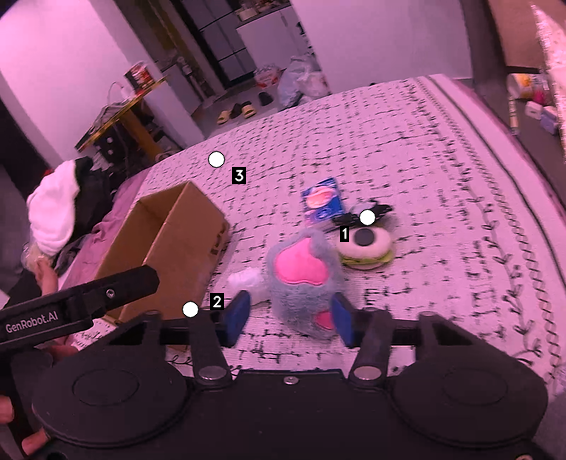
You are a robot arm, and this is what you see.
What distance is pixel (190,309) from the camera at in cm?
29.8 cm
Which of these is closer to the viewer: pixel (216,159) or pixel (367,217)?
Pixel (367,217)
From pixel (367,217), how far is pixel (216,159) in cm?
48.5 cm
